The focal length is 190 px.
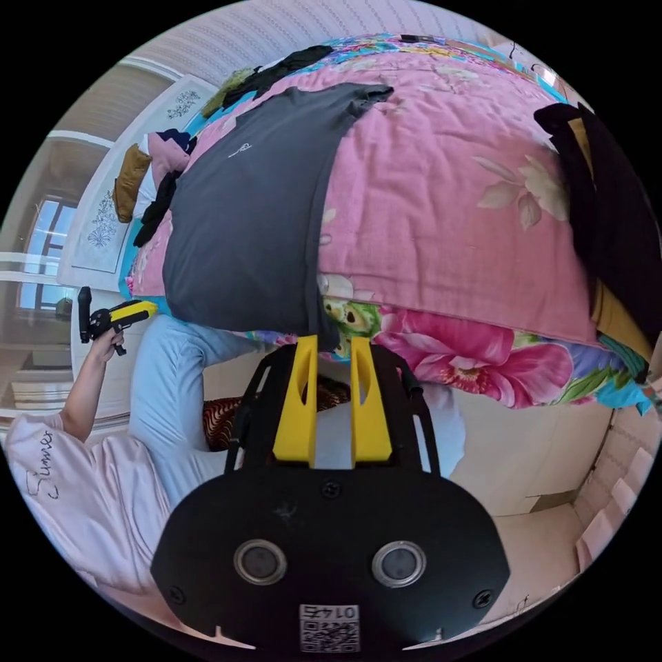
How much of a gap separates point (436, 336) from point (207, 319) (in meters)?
0.345

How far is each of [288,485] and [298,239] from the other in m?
0.198

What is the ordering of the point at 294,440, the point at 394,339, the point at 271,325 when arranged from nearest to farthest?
the point at 294,440, the point at 394,339, the point at 271,325

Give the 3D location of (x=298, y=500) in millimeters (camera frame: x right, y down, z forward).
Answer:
(-9, 44, 40)

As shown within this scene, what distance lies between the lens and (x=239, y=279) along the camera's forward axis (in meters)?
0.222

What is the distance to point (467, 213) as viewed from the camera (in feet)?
0.362

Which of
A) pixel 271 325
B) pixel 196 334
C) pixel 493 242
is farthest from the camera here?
pixel 196 334

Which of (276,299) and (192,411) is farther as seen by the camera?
(192,411)

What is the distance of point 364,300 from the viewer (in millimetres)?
166

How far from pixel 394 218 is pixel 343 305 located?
0.091 m

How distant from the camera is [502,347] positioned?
0.386 ft

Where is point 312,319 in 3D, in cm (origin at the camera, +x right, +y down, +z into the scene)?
(-1.8, -1.7, 19.1)

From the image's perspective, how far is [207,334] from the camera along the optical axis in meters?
0.406

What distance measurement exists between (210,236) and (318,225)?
197mm

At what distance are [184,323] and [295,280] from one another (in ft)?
1.198

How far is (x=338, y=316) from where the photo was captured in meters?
0.183

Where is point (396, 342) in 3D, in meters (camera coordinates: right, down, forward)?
(0.060, 0.005, 0.170)

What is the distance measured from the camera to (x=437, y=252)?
128mm

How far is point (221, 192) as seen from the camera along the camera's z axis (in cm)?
23.8

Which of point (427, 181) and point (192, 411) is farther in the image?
point (192, 411)

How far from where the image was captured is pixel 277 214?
7.44 inches

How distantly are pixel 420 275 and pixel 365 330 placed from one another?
70 mm
